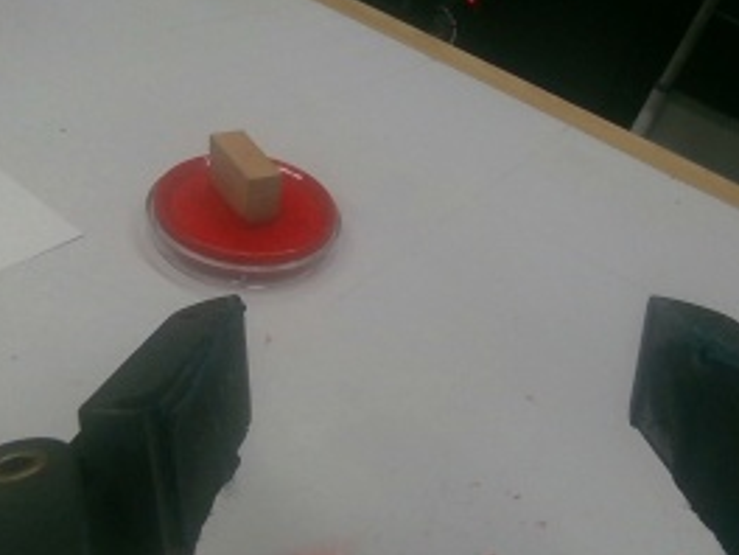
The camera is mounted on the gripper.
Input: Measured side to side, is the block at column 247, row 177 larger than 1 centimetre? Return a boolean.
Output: True
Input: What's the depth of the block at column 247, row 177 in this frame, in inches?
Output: 9.1 inches.
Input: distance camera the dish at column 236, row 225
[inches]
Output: 9.7 inches.
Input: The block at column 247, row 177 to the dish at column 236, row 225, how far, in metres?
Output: 0.023 metres.
